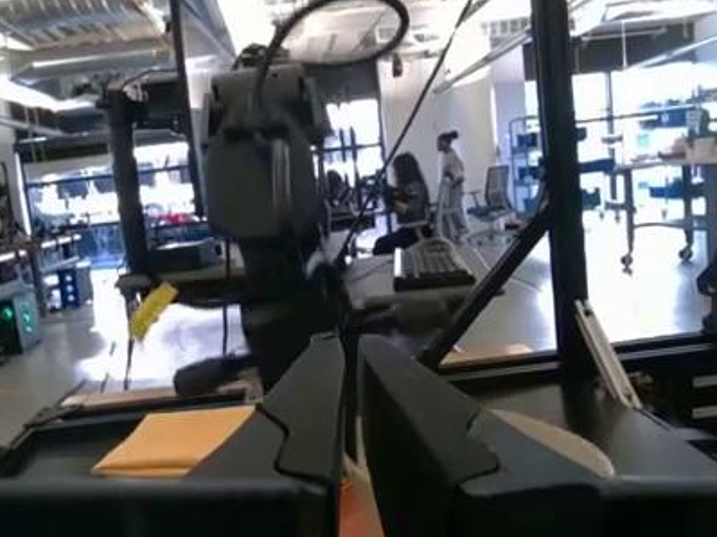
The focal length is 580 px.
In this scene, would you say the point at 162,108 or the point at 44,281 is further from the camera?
the point at 44,281

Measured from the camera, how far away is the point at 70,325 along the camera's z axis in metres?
5.012

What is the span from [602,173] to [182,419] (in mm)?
4518

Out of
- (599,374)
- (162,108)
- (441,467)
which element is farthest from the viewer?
(162,108)

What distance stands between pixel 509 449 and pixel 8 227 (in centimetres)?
542.4

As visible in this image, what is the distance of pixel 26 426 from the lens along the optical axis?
720mm

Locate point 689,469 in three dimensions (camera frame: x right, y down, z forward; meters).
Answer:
(0.289, 0.178, 0.543)

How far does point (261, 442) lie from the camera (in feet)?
0.214

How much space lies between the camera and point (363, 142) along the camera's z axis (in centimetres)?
470.4

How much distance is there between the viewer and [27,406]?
126.55 inches

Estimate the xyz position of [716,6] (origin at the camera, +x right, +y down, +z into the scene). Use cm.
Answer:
(273.4, -202.5, 473.8)

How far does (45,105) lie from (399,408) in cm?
550.8

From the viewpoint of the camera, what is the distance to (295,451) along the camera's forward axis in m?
0.064

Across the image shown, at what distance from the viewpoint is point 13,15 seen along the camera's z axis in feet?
11.978

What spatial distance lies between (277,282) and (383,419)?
250 millimetres

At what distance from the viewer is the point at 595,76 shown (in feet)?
15.855

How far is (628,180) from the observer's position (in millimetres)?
4480

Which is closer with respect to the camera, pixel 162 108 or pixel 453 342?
pixel 453 342

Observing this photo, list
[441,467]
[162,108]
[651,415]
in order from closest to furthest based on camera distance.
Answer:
[441,467]
[651,415]
[162,108]

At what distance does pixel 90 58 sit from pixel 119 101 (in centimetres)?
389.0

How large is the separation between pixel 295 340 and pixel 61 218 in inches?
205.59

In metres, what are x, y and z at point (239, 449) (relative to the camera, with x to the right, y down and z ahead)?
(-0.013, 0.020, 0.064)
